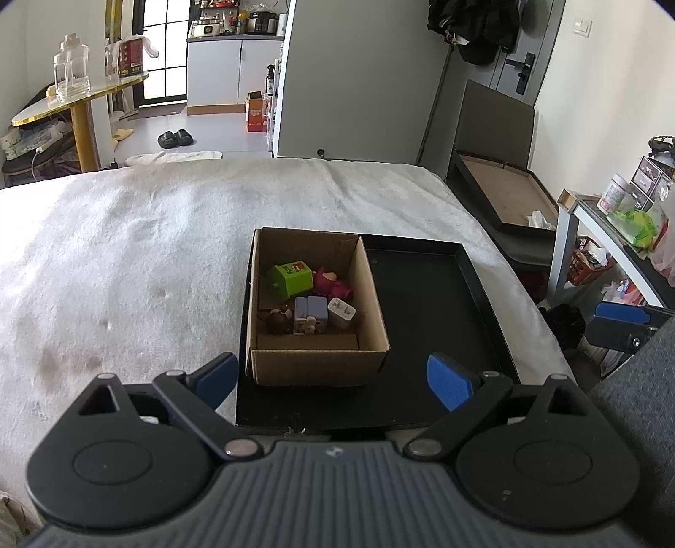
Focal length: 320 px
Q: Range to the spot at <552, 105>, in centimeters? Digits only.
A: 79.6
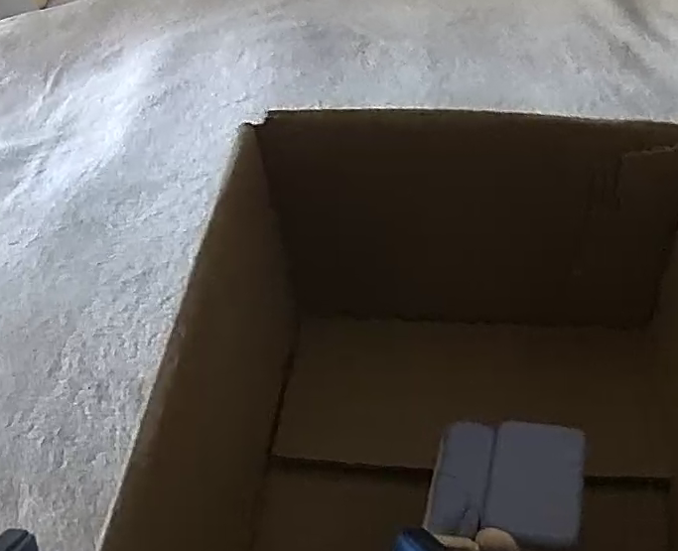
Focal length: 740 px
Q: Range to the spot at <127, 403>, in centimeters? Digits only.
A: 27.5
